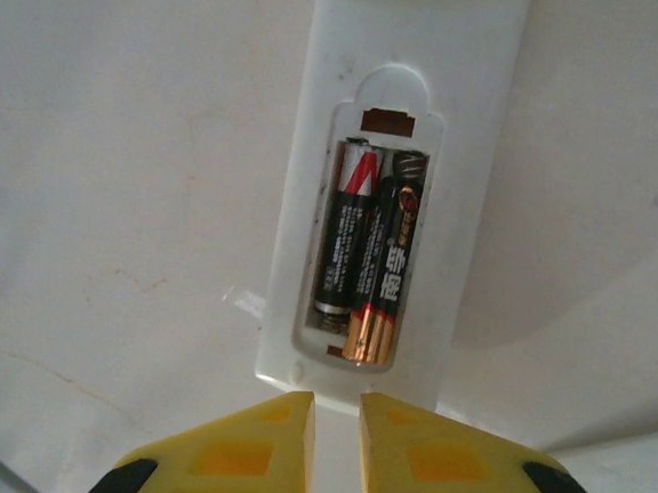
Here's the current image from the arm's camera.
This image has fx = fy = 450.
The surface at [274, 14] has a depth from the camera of 12.6 cm.
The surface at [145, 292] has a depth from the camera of 14.9 cm.
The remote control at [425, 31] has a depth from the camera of 9.6 cm.
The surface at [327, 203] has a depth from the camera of 10.7 cm.
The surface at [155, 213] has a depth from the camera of 14.5 cm.
